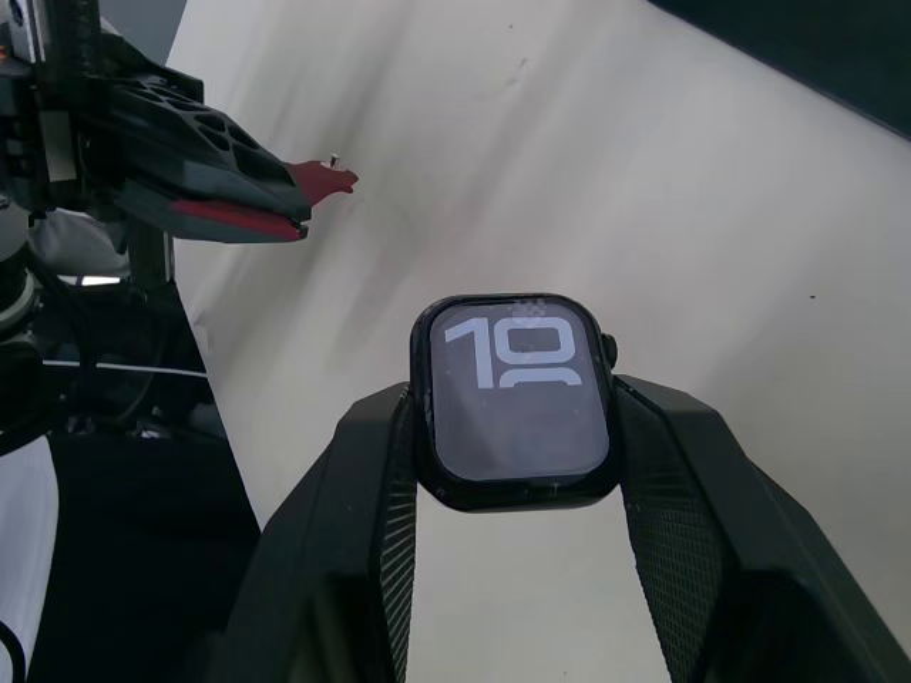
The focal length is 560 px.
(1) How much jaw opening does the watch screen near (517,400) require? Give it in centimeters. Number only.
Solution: 2.8
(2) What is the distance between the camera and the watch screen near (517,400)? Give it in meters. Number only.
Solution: 0.092
